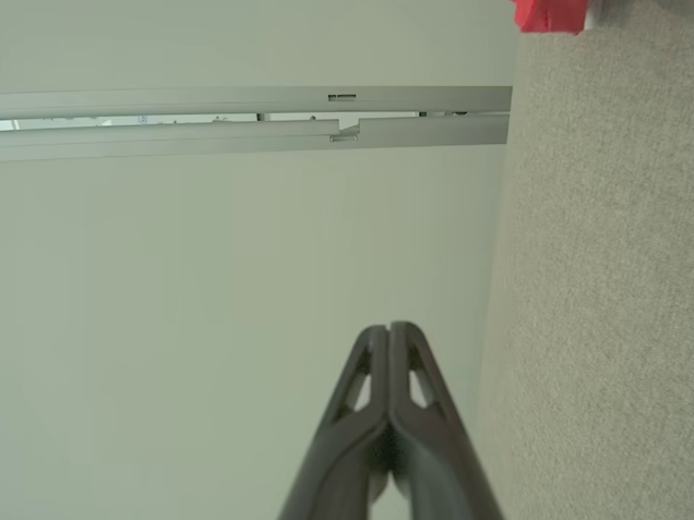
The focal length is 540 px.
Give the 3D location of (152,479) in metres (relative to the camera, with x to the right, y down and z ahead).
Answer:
(-0.349, 0.396, 0.961)

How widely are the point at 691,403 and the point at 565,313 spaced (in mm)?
102

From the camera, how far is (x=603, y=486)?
0.787 feet

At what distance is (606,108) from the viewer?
0.237m

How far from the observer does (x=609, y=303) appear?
0.769 feet

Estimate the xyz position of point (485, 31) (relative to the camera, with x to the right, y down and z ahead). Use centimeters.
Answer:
(16.8, -27.7, 66.2)

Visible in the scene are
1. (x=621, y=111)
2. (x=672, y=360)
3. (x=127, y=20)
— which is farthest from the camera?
(x=127, y=20)

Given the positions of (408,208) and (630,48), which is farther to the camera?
(408,208)

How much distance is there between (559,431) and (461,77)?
0.514 m

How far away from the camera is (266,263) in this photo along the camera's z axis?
78.8 cm

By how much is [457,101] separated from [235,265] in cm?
37.9

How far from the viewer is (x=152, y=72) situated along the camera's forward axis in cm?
68.3

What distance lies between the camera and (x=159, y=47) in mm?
672

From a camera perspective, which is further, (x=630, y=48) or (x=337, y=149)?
(x=337, y=149)

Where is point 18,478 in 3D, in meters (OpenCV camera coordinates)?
(-0.582, 0.387, 0.948)

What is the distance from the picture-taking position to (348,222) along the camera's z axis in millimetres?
763

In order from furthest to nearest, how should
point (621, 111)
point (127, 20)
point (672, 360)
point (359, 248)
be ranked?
point (359, 248) > point (127, 20) > point (621, 111) > point (672, 360)

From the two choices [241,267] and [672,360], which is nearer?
[672,360]

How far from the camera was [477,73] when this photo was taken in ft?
2.247

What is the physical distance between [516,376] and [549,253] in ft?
0.331

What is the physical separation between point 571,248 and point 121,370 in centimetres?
77.3

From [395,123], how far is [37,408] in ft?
2.388

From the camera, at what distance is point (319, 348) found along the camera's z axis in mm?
853
